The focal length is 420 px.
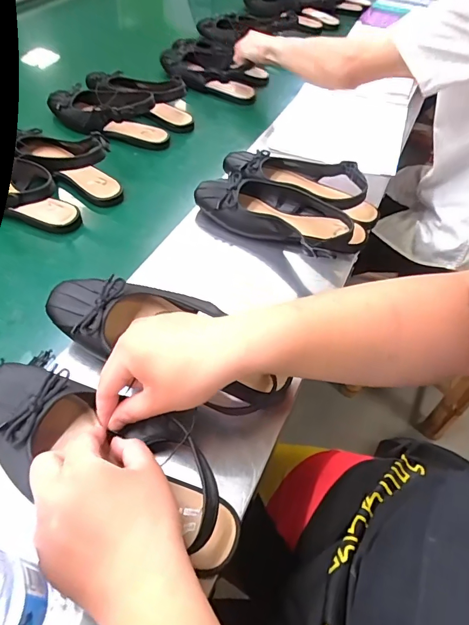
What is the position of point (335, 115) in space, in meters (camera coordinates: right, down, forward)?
(0.237, -0.462, 0.977)

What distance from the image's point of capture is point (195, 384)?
13.49 inches

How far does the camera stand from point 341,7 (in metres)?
1.396

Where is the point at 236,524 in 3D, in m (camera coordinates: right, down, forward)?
(0.002, 0.173, 0.339)

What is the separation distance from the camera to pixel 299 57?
74.7cm

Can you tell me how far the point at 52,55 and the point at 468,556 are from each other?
98.51 inches

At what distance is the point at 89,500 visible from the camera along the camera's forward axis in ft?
0.899

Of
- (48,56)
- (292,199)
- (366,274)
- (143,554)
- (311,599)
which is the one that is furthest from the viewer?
(48,56)

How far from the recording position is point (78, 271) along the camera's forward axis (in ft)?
1.855

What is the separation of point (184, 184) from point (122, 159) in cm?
13.3

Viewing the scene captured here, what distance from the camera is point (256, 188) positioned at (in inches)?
24.02

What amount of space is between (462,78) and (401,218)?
1.070 feet

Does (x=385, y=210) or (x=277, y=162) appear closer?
(x=277, y=162)

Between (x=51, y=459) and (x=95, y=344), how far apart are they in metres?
0.124

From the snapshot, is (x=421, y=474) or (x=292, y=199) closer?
(x=421, y=474)

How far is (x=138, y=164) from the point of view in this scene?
74.4 centimetres

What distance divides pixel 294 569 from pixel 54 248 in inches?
19.71

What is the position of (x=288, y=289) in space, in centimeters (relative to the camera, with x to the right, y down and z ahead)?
(7.7, -3.4, 59.6)

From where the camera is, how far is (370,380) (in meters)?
0.391

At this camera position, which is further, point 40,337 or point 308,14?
point 308,14

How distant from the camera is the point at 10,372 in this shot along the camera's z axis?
37.6 cm

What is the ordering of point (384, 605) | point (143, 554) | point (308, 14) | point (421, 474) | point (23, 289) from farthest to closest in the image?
point (308, 14)
point (23, 289)
point (421, 474)
point (384, 605)
point (143, 554)

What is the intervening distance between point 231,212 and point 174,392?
1.007ft
